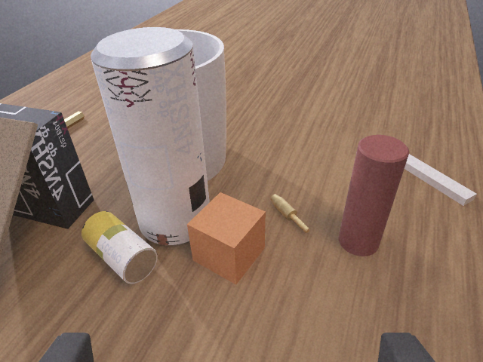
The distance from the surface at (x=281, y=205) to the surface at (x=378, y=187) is 81 millimetres.
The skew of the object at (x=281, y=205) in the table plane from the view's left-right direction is 59 degrees.
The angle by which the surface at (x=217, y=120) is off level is 88 degrees.
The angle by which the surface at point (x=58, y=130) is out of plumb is 0 degrees.
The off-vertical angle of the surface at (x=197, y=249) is 0 degrees.
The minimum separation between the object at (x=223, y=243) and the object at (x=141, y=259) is 22 millimetres.
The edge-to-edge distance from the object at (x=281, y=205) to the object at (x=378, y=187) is 20 millimetres.
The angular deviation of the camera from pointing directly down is 50 degrees.
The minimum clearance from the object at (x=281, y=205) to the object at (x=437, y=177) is 111 millimetres.
